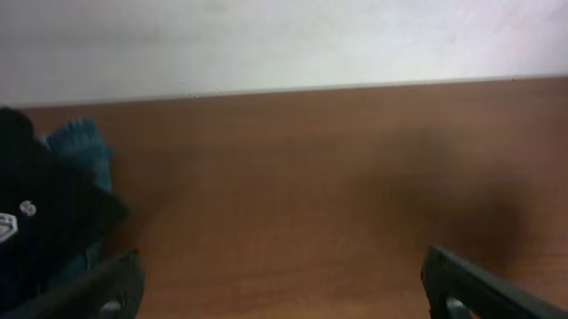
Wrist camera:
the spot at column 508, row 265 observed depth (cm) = 34.9
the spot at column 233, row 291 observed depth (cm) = 32.7
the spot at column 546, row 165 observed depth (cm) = 46.5
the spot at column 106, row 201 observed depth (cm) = 33.2
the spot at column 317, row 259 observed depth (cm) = 35.4
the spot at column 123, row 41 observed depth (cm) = 50.2
